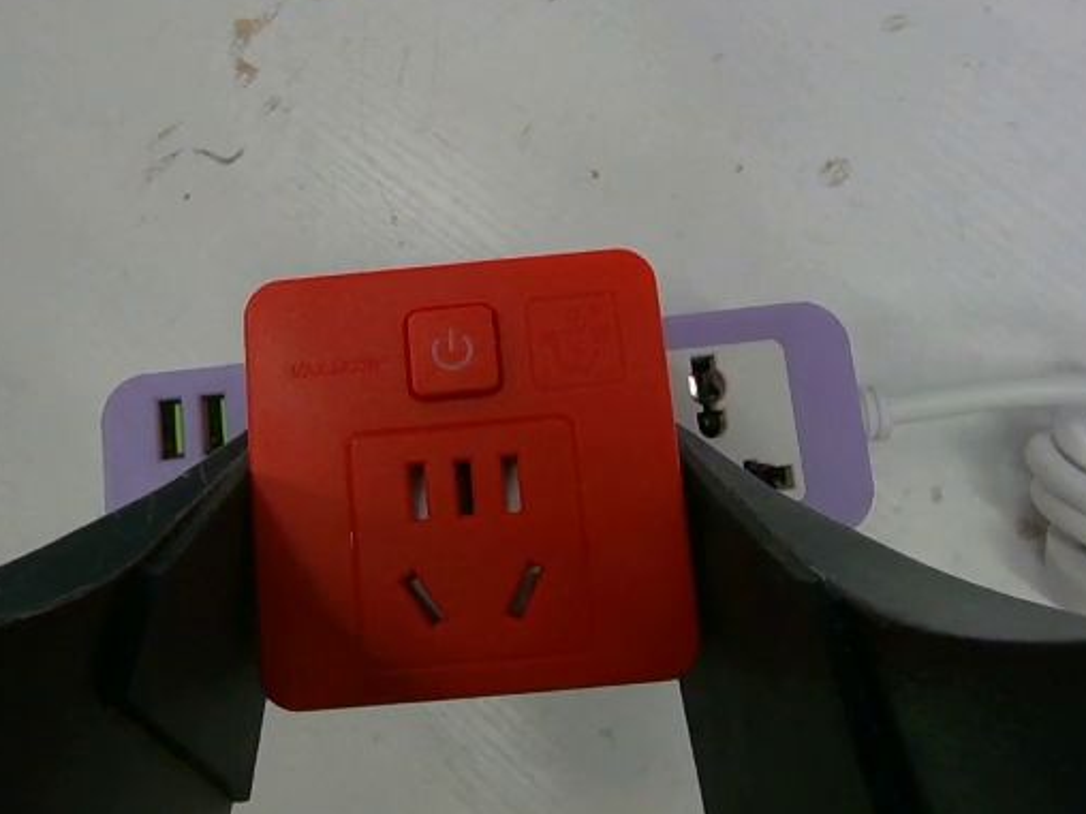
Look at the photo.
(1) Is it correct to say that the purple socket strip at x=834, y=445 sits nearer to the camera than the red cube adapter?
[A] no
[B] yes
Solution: [A] no
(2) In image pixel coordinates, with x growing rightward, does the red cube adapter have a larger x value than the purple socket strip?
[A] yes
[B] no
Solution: [B] no
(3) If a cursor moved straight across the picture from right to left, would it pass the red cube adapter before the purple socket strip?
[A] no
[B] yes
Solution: [A] no
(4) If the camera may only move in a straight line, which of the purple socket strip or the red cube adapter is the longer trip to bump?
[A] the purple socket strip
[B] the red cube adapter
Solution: [A] the purple socket strip
